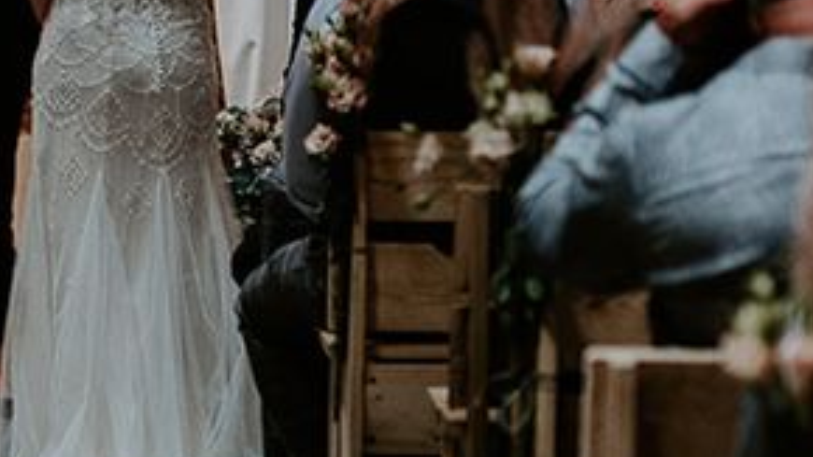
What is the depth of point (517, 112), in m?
4.73
